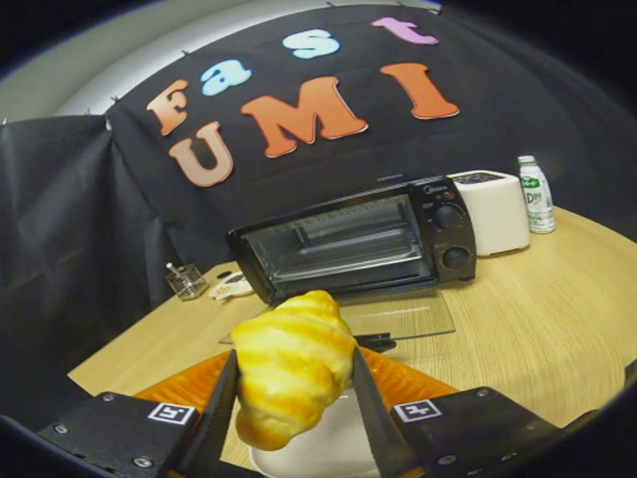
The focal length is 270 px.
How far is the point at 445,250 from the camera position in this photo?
333 mm

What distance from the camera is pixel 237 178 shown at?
102.3cm

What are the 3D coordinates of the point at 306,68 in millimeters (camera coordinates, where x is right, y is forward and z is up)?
(-24, 759, 688)

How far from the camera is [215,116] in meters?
0.913

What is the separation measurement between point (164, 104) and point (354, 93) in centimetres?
82.4

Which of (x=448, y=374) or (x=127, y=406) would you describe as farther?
(x=448, y=374)

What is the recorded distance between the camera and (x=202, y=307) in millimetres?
622

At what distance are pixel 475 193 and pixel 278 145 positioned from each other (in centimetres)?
73.7

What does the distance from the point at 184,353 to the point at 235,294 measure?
0.221 m

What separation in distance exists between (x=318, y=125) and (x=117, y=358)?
1009 mm

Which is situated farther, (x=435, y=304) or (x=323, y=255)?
(x=323, y=255)

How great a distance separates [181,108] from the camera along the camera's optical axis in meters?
0.918

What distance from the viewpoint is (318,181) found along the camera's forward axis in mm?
954

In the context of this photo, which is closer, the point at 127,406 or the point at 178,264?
the point at 127,406

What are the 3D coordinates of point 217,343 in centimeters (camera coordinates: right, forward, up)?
(-18.2, 42.6, -21.5)

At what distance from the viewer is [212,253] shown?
1229 mm

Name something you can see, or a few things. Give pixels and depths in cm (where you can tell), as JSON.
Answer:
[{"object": "small glass jar", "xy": [187, 280]}, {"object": "orange mat", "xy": [411, 382], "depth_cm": 9.3}, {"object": "golden croissant", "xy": [289, 368], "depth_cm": 11.0}, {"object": "white toaster", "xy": [496, 210], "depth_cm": 37.8}, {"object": "wooden table", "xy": [552, 324]}, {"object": "white plate", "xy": [330, 455], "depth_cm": 15.5}]

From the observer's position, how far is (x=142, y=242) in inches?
42.76
